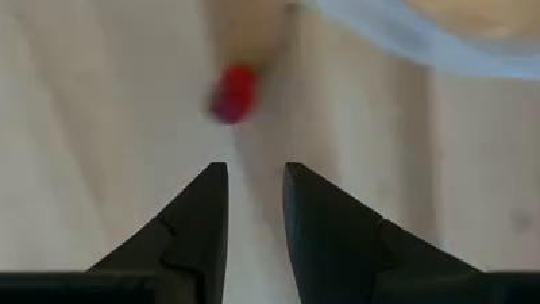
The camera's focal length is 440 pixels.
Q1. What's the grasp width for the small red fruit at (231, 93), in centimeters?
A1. Looks like 1.7cm.

